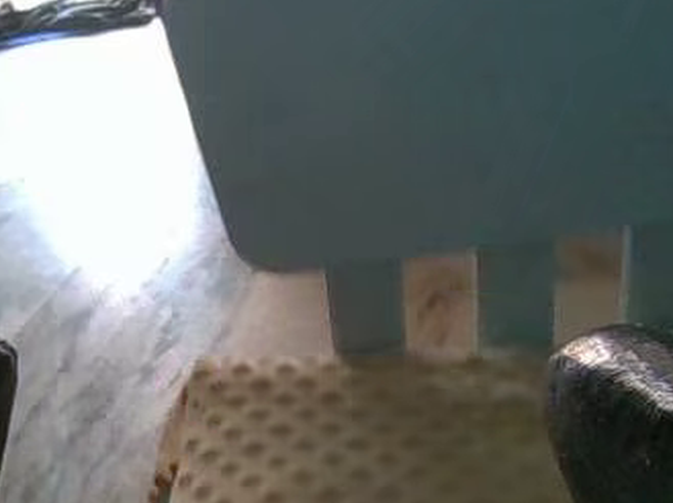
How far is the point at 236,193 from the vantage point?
472mm

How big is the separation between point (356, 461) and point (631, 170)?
226 millimetres

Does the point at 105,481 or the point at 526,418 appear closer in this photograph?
the point at 526,418

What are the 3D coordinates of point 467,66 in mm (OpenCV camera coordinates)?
(67, -96, 461)

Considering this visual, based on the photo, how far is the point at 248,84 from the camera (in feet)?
1.48

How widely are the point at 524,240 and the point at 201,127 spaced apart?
0.650 ft

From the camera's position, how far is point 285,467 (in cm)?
42.9

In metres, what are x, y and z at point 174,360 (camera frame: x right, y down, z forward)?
(-0.221, 0.151, 1.127)

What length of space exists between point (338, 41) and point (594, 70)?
13.7 centimetres

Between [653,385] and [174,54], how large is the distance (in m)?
0.39

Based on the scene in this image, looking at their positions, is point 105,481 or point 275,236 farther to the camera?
point 105,481

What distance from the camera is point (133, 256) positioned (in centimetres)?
135.1

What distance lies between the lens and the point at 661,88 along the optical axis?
0.48 metres

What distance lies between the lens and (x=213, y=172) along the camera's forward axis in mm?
466

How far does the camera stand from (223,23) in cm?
43.8

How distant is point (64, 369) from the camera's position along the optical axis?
1128 mm

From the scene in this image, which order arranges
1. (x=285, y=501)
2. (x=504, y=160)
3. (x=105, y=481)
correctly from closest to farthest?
(x=285, y=501)
(x=504, y=160)
(x=105, y=481)

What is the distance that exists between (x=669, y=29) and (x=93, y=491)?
30.46 inches

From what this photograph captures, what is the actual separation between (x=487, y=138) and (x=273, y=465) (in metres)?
0.21

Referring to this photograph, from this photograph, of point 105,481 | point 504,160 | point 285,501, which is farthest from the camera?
point 105,481

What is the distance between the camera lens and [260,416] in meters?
0.47

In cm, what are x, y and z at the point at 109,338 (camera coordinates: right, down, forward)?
(-32.7, 12.6, 117.7)

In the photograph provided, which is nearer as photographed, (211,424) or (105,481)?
(211,424)
